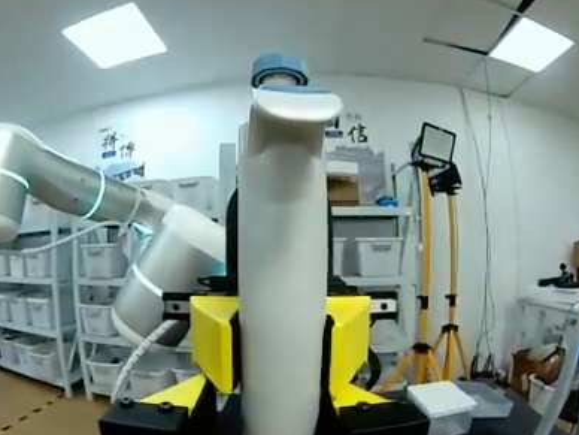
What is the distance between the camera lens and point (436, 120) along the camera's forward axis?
2451 mm

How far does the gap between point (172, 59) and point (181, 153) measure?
80.3 cm

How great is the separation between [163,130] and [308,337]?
2.797m

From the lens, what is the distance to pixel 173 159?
2477 millimetres

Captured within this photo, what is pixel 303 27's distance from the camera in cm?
192.7

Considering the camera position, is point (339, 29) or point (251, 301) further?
point (339, 29)

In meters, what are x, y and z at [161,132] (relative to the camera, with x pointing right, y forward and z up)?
(-1.086, 2.523, 0.770)

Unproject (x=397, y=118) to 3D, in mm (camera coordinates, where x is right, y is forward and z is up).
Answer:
(908, 2461, 846)

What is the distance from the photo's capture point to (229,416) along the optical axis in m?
0.548

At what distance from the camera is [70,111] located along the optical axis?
2576 mm

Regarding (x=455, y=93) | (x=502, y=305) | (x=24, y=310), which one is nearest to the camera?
(x=24, y=310)

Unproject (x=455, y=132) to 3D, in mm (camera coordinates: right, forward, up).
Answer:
(1456, 2430, 787)

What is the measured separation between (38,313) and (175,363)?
1261 mm

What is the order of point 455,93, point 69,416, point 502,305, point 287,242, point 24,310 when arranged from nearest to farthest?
point 287,242 < point 69,416 < point 24,310 < point 502,305 < point 455,93

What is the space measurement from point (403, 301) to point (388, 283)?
0.438 metres

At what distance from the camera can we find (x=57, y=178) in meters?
0.414

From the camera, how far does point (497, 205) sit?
91.80 inches

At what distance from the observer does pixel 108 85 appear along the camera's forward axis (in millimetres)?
2329

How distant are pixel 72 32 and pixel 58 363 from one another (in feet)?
8.199

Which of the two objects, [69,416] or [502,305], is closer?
[69,416]

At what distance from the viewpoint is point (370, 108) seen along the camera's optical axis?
97.67 inches

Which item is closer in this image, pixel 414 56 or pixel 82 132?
pixel 414 56

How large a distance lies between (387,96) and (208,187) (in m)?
1.694
